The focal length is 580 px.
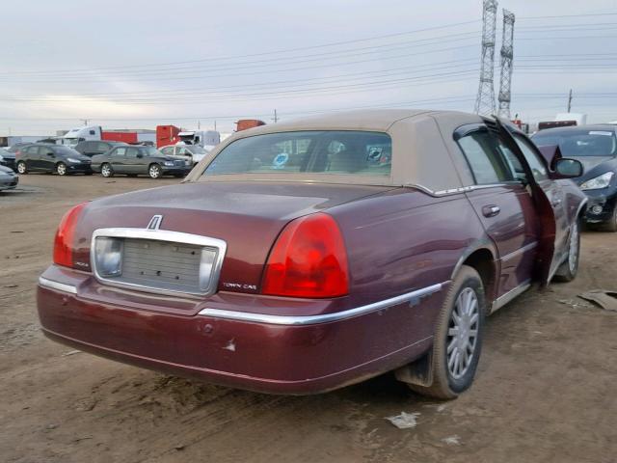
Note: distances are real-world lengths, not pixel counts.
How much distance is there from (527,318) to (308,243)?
297 cm

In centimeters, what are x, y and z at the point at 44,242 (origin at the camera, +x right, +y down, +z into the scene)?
(-398, 17, 875)

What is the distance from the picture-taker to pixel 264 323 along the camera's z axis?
2.34 metres

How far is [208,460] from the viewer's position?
2.62 metres

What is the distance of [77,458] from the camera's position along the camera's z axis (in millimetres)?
2648

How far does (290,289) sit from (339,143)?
1.36m

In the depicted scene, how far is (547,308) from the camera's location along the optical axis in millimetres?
5000

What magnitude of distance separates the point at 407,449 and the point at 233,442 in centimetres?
82

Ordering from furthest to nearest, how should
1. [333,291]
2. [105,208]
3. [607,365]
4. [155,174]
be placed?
1. [155,174]
2. [607,365]
3. [105,208]
4. [333,291]

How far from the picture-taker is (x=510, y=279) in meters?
3.97

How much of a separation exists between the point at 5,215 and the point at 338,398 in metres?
11.6

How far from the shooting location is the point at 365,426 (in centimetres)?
294

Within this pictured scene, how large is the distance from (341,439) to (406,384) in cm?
61

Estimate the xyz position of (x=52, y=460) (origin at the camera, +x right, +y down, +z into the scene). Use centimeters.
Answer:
(-116, 104, 263)

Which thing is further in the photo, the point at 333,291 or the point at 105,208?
the point at 105,208

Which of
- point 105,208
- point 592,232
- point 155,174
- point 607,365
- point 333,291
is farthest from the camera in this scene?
point 155,174

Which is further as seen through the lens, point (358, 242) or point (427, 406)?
point (427, 406)

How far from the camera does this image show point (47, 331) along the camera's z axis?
118 inches

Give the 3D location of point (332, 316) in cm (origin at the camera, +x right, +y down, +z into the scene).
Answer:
(10, 35, 236)

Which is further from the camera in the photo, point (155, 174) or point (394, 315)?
point (155, 174)

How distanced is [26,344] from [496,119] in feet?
12.4

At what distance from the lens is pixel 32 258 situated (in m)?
7.45

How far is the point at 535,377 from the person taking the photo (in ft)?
11.6
